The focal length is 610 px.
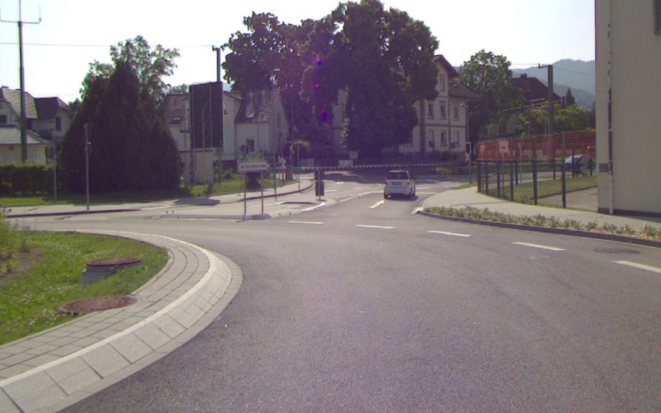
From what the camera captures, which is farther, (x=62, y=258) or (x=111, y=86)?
(x=111, y=86)

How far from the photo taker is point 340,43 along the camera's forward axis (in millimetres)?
67188

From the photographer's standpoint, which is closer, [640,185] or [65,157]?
[640,185]

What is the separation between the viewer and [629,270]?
28.8 feet

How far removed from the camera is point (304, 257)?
9.73 m

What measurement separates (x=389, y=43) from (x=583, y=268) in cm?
5923

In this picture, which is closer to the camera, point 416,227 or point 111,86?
point 416,227

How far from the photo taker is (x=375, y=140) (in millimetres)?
68689

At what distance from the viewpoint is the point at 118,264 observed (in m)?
8.30

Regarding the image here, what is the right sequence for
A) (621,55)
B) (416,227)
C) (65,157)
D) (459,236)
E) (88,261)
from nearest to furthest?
(88,261) → (459,236) → (416,227) → (621,55) → (65,157)

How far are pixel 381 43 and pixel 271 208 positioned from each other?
4699cm

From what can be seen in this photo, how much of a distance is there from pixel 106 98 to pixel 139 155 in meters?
4.08

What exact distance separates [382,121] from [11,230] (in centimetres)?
5684

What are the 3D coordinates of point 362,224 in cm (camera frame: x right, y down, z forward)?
(81, 41, 1571)

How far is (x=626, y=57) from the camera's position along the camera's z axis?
19.5 m

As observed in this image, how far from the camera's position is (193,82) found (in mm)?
39536

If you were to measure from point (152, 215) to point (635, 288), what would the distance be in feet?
52.5

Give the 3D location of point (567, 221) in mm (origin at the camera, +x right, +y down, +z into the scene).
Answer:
(5855, 342, 15143)

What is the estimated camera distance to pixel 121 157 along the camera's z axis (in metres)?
34.6

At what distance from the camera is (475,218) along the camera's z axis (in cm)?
1711

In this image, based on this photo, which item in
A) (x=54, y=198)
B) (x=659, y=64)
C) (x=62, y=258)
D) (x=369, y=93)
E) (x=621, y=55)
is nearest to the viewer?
(x=62, y=258)

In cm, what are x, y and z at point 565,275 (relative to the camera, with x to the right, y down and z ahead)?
(319, 89, 839)

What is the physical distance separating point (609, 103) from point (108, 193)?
24112 millimetres
